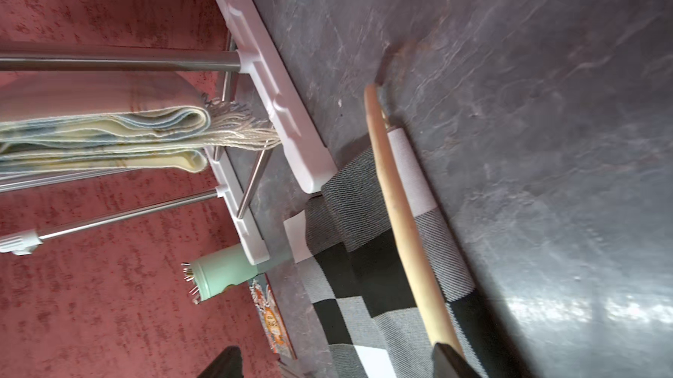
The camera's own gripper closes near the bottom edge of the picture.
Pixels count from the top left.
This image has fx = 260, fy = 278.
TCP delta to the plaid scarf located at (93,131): Left by 229mm, up by 47mm and forward by 183mm.
